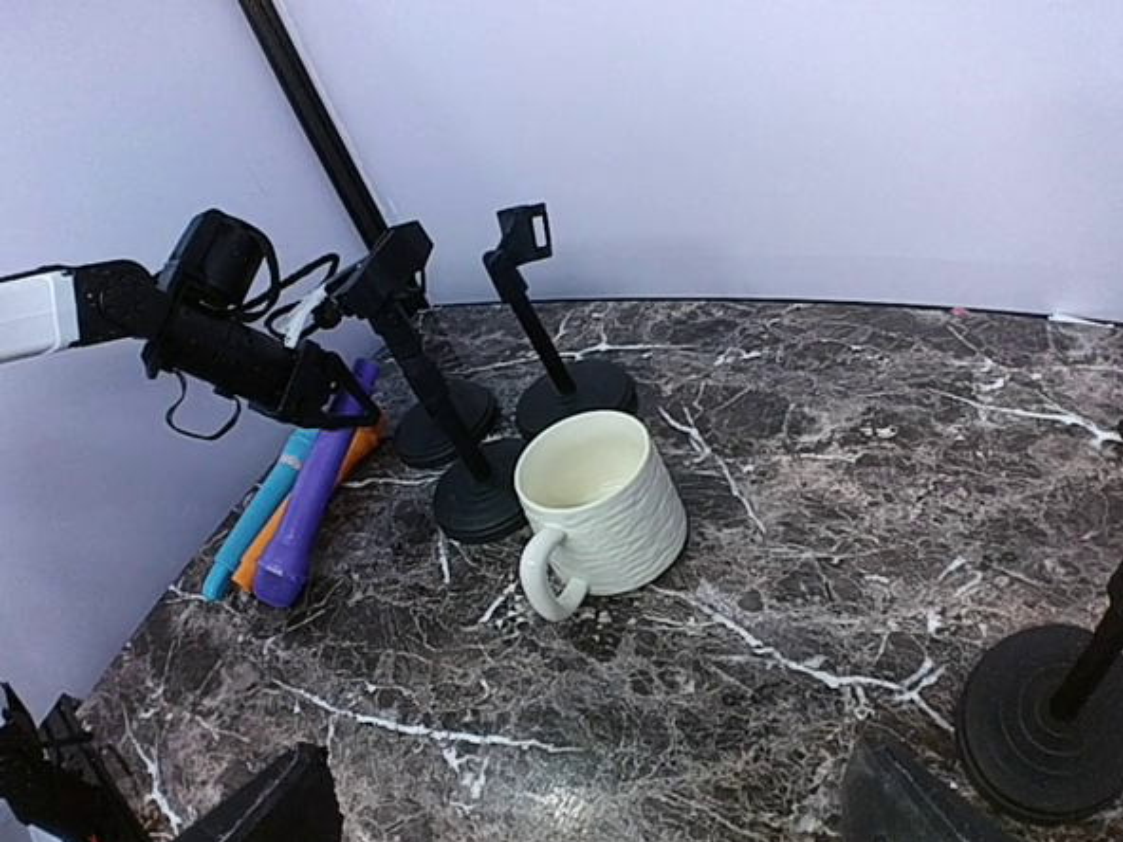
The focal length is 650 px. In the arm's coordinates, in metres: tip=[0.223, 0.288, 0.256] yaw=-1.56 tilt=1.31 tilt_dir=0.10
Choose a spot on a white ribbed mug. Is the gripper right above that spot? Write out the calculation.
White ribbed mug: pixel (579, 469)
Going straight down, the gripper lands: below the picture
Gap right in the picture ≈ -0.070 m
Gap up in the picture ≈ 0.298 m
Picture right, in the arm's axes = (cos(yaw), sin(yaw)) = (cos(-1.56), sin(-1.56)) = (0.011, -1.000)
Picture up, in the arm's axes = (-sin(yaw), cos(yaw)) = (1.000, 0.011)
Move = gap right * picture right + gap up * picture up = -0.070 * (0.011, -1.000) + 0.298 * (1.000, 0.011) = (0.297, 0.073) m
Target = tip + move = (0.223, 0.288) + (0.297, 0.073) = (0.520, 0.361) m
Distance to move = sqrt(0.297^2 + 0.073^2) = 0.306 m
Lined up (within 0.02 m)? 0.306 >= 0.02, so no
